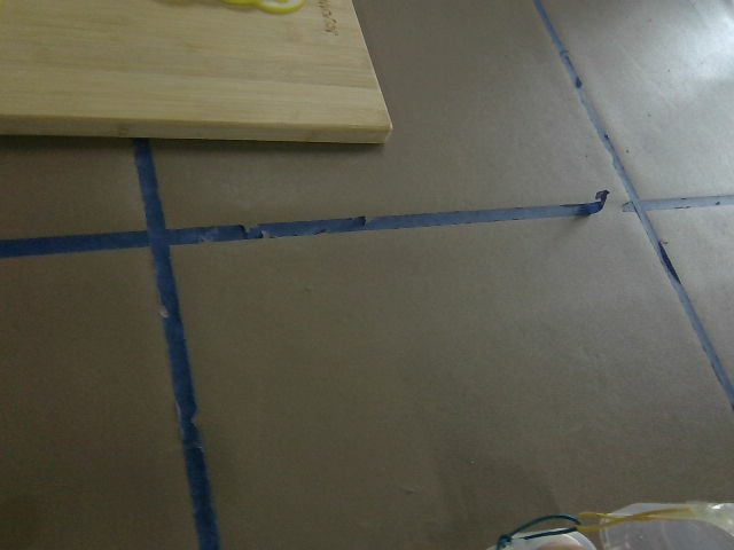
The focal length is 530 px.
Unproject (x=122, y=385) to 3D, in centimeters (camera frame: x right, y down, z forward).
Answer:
(-12.1, 5.3, 26.4)

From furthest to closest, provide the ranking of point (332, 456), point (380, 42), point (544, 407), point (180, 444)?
point (380, 42)
point (544, 407)
point (332, 456)
point (180, 444)

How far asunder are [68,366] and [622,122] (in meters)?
0.508

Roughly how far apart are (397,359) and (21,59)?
0.901 feet

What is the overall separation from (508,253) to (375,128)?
133 millimetres

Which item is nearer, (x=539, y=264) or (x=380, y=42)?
(x=539, y=264)

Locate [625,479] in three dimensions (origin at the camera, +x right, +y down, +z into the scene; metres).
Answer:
(0.170, 0.133, 0.350)

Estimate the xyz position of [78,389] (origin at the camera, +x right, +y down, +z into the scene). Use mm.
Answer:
(-139, 53, 256)

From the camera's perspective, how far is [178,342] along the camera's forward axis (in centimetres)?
28.2

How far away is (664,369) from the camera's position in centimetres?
40.4

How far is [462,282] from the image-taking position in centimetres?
36.7

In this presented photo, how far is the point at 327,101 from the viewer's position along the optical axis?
0.367 metres

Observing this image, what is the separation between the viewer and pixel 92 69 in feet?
1.018

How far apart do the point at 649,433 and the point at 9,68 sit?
0.461 m

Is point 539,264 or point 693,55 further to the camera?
point 693,55

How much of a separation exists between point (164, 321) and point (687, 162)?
1.679ft

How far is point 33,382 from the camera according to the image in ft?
0.822

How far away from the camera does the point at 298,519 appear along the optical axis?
268mm

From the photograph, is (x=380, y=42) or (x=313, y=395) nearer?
(x=313, y=395)

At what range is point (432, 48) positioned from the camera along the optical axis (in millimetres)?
457

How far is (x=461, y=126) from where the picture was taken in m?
0.431

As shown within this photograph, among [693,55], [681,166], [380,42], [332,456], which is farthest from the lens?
[693,55]

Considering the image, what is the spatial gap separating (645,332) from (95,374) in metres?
0.379
